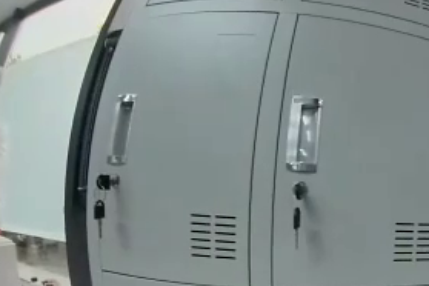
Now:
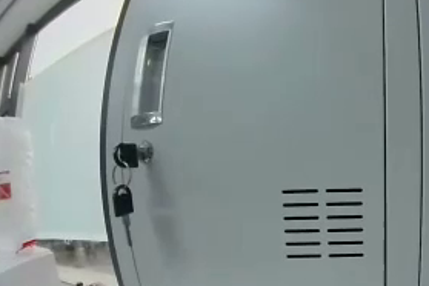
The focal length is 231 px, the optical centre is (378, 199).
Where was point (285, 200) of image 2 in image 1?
[192, 220]
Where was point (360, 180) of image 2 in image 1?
[235, 211]
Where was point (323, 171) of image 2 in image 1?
[213, 203]
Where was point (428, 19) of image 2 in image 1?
[288, 107]
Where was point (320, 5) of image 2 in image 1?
[223, 97]
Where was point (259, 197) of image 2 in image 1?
[177, 216]
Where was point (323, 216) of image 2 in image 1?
[213, 231]
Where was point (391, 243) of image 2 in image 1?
[252, 252]
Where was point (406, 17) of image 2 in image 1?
[274, 106]
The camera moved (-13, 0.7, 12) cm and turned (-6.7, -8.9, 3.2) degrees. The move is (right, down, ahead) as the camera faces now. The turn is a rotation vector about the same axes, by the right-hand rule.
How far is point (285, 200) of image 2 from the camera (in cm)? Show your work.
Same point in image 1: (192, 220)
Lens distortion: too large to triangulate
Depth ~ 18.3 cm
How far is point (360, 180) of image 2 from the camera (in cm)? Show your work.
Same point in image 1: (235, 211)
Lens distortion: too large to triangulate
Depth ~ 18.8 cm
